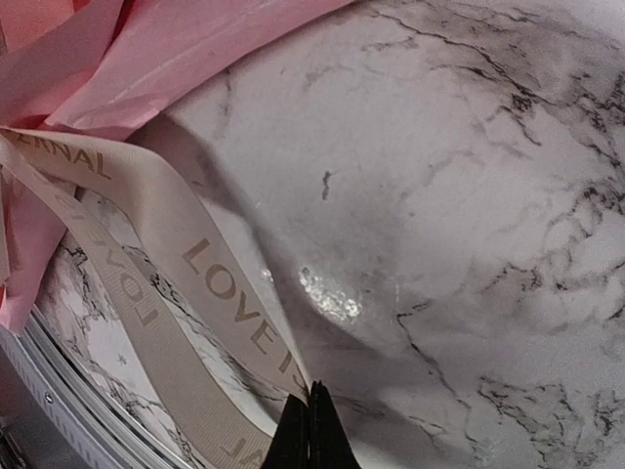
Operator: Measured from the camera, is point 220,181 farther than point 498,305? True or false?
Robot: True
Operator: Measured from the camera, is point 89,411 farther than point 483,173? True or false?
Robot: True
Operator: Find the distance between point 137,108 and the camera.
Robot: About 0.09 m.
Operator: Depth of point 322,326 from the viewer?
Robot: Point 322,326 sits about 0.10 m away.
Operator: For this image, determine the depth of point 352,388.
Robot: 0.10 m from the camera.
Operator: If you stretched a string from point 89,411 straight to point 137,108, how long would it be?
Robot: Best guess: 0.20 m.
